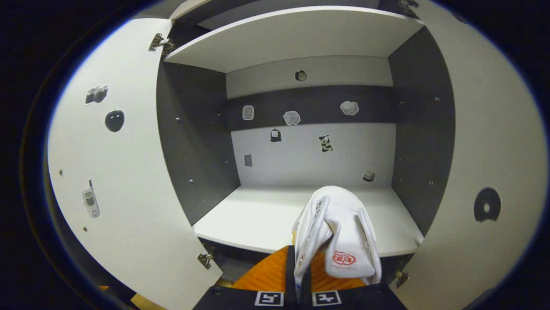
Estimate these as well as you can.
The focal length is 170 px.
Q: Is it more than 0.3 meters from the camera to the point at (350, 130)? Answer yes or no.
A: Yes.
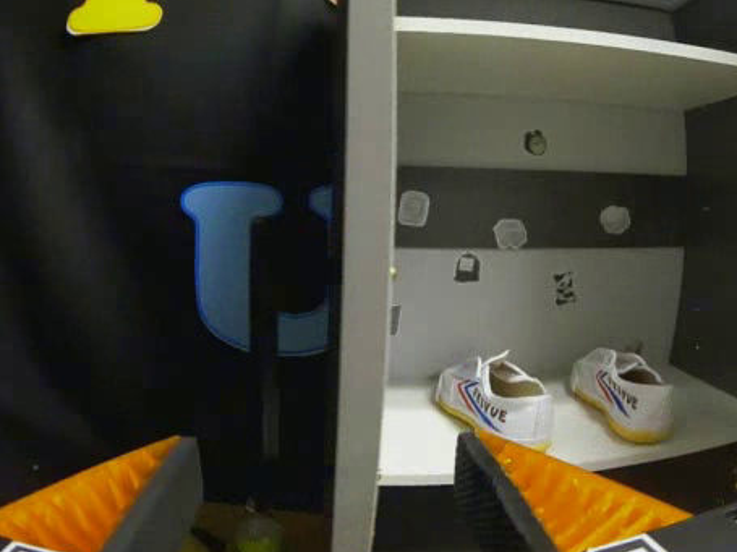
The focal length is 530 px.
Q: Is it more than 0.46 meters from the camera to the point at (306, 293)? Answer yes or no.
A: Yes.
